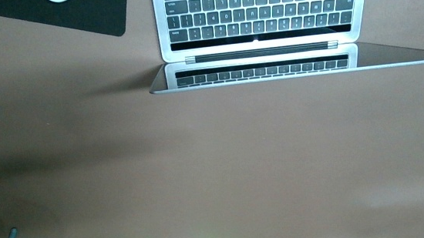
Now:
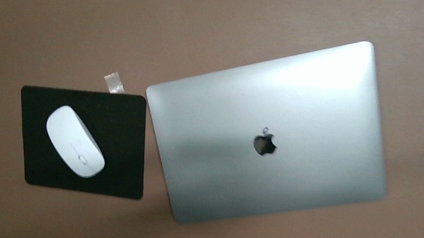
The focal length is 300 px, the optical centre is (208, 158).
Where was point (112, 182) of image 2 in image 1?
[89, 10]
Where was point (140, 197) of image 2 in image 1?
[123, 30]
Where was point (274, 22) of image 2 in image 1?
out of view
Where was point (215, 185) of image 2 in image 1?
[208, 16]
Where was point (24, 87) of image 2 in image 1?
out of view
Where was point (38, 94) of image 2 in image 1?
out of view
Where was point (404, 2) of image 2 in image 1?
out of view
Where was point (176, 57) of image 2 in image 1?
out of view
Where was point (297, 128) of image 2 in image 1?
out of view
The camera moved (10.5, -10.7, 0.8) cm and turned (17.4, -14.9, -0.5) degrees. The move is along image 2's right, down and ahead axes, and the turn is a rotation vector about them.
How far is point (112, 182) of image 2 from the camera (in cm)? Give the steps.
Same point in image 1: (89, 10)
Lens distortion: small
Corrected for the turn = (89, 10) rotated by (-17.4, 14.9, 0.5) degrees = (180, 116)
Disparity in x = 180 - 112 = 68 px
Pixels from centre = 180 - 208 = -28 px
Depth = (focal length · move right - pixels from centre · move ahead) / disparity = (300 · 10.5 - (-28) · 0.8) / 68 = (3150 - (-22.4)) / 68 = 3172.4 / 68 = 46.7 cm
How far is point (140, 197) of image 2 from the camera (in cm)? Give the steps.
Same point in image 1: (123, 30)
Lens distortion: small
Corrected for the turn = (123, 30) rotated by (-17.4, 14.9, 0.5) degrees = (208, 131)
Disparity in x = 208 - 140 = 68 px
Pixels from centre = 208 - 208 = 0 px
Depth = (focal length · move right - pixels from centre · move ahead) / disparity = (300 · 10.5 - 0 · 0.8) / 68 = (3150 - 0) / 68 = 3150 / 68 = 46.3 cm
